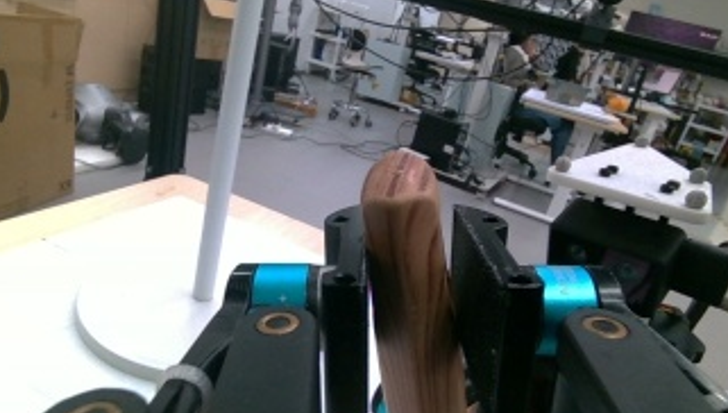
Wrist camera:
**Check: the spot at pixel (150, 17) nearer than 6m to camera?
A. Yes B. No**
A. Yes

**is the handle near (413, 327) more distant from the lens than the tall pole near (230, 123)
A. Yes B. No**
B. No

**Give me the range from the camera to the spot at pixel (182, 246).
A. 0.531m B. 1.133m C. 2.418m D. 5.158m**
A. 0.531m

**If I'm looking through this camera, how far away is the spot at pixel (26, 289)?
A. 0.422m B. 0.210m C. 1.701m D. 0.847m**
A. 0.422m

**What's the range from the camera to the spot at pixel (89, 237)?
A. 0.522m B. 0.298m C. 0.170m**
A. 0.522m

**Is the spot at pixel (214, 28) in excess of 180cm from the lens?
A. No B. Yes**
B. Yes

